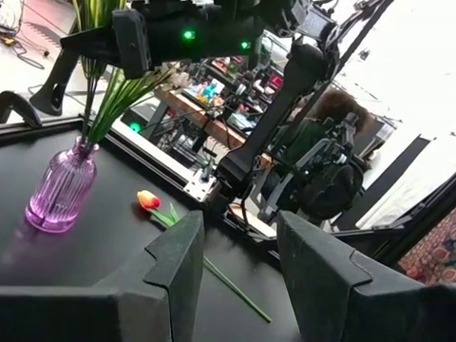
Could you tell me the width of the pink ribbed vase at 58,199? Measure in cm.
About 5.9cm.
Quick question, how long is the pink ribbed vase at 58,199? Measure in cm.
About 12.8cm.
